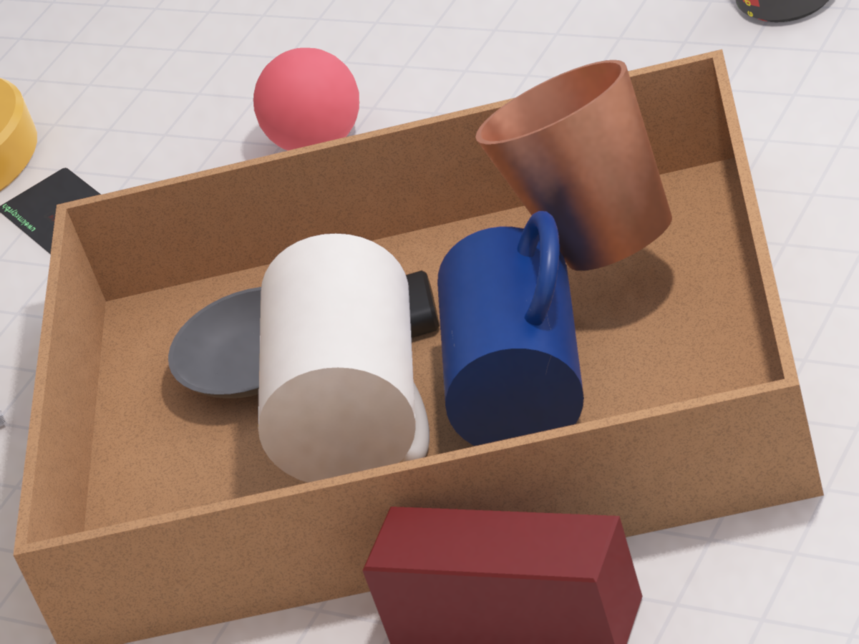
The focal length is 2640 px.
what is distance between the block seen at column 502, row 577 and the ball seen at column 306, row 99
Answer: 0.5 m or so.
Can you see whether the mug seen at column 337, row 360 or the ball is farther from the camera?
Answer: It would be the ball.
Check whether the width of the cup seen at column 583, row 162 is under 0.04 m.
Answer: No
